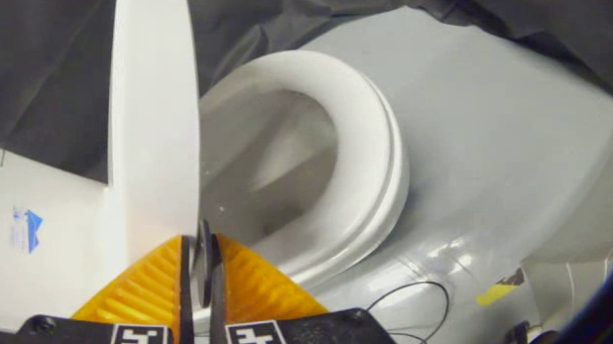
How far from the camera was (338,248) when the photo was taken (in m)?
0.32

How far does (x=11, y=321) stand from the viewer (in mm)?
229

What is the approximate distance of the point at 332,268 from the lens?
0.34 m

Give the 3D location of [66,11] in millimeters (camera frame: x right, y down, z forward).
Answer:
(-619, -486, 568)

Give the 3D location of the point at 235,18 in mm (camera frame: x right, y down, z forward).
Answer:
(-208, -576, 919)

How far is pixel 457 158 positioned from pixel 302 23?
0.71 metres

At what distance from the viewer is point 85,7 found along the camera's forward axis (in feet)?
1.97

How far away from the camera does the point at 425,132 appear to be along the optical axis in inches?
28.30

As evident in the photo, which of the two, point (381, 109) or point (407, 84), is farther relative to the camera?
point (407, 84)

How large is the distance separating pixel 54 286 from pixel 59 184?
0.22 metres

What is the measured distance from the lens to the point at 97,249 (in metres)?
0.44

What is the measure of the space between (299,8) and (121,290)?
42.65 inches

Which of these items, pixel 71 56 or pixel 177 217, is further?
pixel 71 56

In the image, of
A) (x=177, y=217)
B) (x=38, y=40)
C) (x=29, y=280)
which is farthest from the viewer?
(x=38, y=40)

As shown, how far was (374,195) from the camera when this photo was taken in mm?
313

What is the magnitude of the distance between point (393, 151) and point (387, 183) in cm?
3.9

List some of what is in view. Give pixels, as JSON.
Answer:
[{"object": "bowl", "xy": [267, 155]}, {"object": "white seat ring", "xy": [361, 146]}, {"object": "pale floor", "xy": [495, 106]}, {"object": "white toilet lid", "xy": [153, 86]}]

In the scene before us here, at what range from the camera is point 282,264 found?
32.7cm
